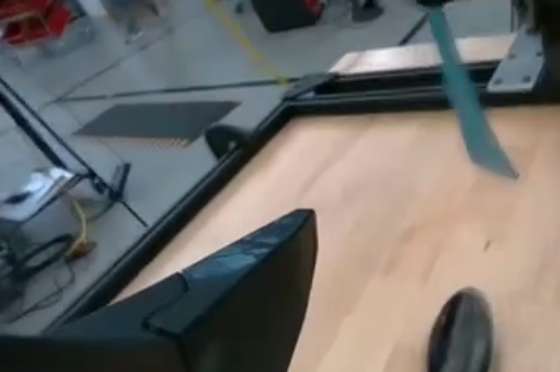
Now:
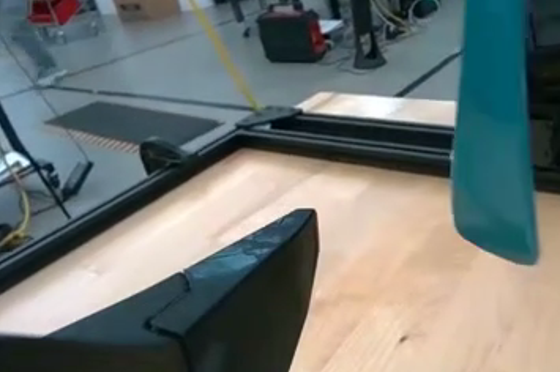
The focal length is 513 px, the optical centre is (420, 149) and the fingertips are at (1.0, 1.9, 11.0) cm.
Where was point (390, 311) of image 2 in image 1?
[469, 226]
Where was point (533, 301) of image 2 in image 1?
out of view
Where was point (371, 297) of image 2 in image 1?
[449, 218]
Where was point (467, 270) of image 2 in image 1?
[526, 183]
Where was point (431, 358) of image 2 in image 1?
[515, 253]
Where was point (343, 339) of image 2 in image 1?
[437, 254]
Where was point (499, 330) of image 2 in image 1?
out of view
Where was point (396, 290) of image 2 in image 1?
[470, 210]
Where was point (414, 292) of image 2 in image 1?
[485, 208]
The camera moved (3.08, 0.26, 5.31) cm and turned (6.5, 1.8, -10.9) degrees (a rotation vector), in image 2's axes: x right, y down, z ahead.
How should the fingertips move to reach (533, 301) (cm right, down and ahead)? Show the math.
Same point in image 1: out of view, so can't triangulate
Depth by eye ~ 33.0 cm
Right of the camera ~ 7.4 cm
Down from the camera ~ 9.9 cm
From the fingertips = (right, down, depth) - fingertips = (7.4, 9.9, 33.0) - (1.0, 1.9, 11.0) = (6.4, 8.0, 22.0) cm
If I closed now, would that point be between the fingertips? no
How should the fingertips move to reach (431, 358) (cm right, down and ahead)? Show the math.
Same point in image 1: (515, 253)
Lens distortion: small
With the camera's turn undone = (515, 253) rotated by (-6.5, -1.8, 10.9) degrees = (474, 330)
Parallax in x = 474 - 431 = 43 px
Pixels from centre = 474 - 420 = 54 px
Depth = (focal length * move right - pixels from centre * move ahead) / parallax = (513 * 3.08 - 54 * 5.31) / 43 = (1580.04 - 286.74) / 43 = 1293.3 / 43 = 30.1 cm
Right of the camera = (x - centre x) * depth / focal length = (431 - 420) * 30.1 / 513 = 0.6 cm
Down from the camera = (y - centre y) * depth / focal length = (358 - 149) * 30.1 / 513 = 12.3 cm
From the fingertips = (right, down, depth) - fingertips = (0.6, 12.3, 30.1) - (1.0, 1.9, 11.0) = (-0.4, 10.4, 19.1) cm
If I closed now, would that point be between the fingertips? no
